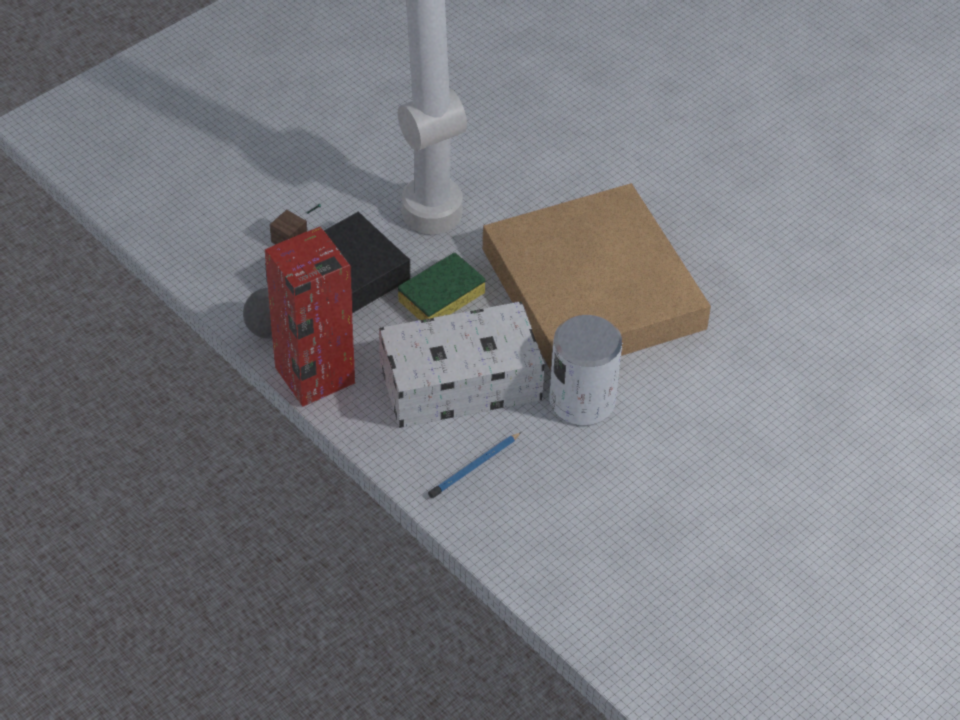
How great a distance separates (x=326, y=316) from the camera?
2164 mm

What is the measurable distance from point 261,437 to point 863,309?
1179mm

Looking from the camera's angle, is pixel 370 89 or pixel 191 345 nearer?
pixel 370 89

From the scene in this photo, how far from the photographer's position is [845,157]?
252.7cm

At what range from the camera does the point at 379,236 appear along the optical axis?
2374mm

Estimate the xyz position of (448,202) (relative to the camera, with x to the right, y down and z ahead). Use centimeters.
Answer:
(-3.8, -18.8, 241.4)

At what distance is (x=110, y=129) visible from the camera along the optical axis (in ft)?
8.309

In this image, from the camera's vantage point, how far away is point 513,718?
2.898m

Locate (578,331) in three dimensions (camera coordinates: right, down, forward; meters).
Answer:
(0.107, -0.031, 2.188)

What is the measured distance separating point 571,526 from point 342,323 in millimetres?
330

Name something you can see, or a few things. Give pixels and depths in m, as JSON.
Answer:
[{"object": "box", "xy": [311, 315], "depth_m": 2.149}, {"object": "sponge", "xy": [441, 288], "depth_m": 2.337}]

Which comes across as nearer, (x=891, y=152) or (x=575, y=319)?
(x=575, y=319)

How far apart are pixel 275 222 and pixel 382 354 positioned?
245 millimetres

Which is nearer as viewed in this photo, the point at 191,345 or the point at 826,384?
the point at 826,384

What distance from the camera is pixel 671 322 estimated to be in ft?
7.546

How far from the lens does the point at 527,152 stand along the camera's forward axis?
2.521 metres

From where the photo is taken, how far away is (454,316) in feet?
7.408

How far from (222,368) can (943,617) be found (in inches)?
60.26
